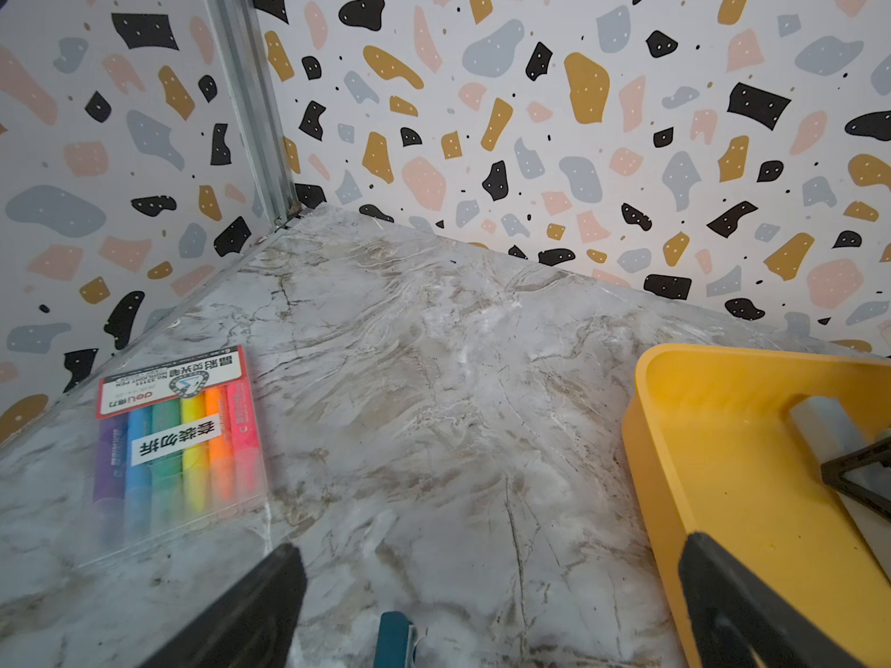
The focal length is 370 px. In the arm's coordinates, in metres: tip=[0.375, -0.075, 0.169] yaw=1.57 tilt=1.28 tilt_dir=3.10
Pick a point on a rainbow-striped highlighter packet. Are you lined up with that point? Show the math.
Rainbow-striped highlighter packet: pixel (176, 438)
Where the gripper would land, going straight down: below the picture
Error right in the picture ≈ -0.187 m
Error up in the picture ≈ 0.107 m
Picture right, in the arm's axes = (cos(yaw), sin(yaw)) = (cos(1.57), sin(1.57)) = (0.001, 1.000)
Picture up, in the arm's axes = (-sin(yaw), cos(yaw)) = (-1.000, 0.001)
Move = error right × picture right + error up × picture up = -0.187 × (0.001, 1.000) + 0.107 × (-1.000, 0.001) = (-0.107, -0.187) m
New position = tip + move = (0.375, -0.075) + (-0.107, -0.187) = (0.268, -0.262) m
Length of the move = √((-0.107)² + (-0.187)²) = 0.215 m
Lined up (within 0.02 m)? 0.215 ≥ 0.02, so no
